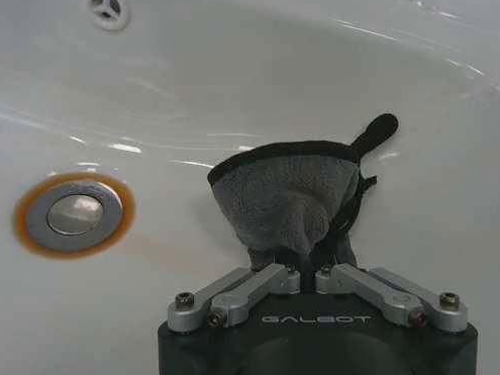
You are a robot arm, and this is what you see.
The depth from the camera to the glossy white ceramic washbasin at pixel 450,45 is 25cm.
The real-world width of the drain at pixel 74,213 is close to 6cm.
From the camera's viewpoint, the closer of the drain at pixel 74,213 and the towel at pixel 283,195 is the towel.
